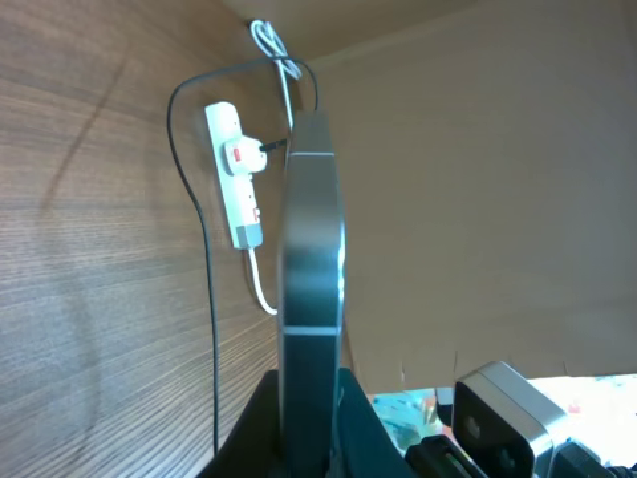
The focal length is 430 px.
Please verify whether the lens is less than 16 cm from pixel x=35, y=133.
no
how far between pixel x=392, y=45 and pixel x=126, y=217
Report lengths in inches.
I'd say 28.6 in.
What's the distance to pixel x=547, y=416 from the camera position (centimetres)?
About 16.7 cm from the camera.
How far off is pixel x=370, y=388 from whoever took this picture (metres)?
I'd estimate 1.007 m.
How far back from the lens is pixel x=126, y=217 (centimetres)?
About 41.7 cm.
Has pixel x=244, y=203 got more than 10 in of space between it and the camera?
yes
